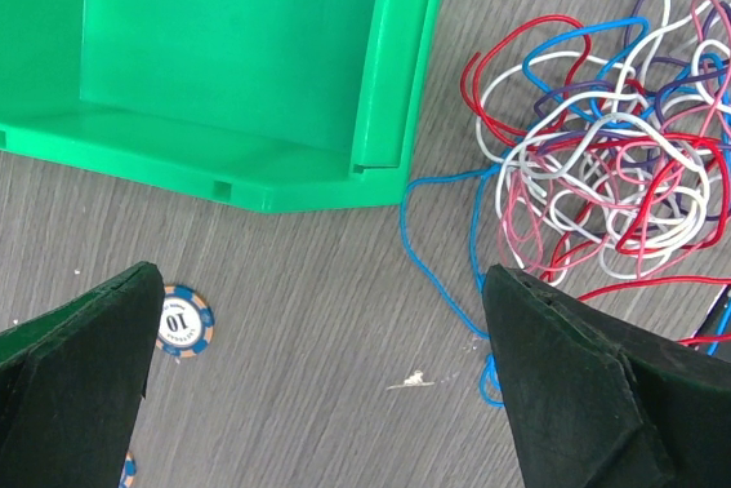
Q1. In image coordinates, must the small round chip at <187, 322> move up or down to reach the green bin at <175, 40>?
A1. Up.

Q2. Judging by the photo, are the gripper fingertips left of the green bin at <175, 40> or right of it?
A2. Right.

Q3. Which way does the small round chip at <187, 322> need to move, left or right, to be horizontally centred in the photo?
A3. Right.

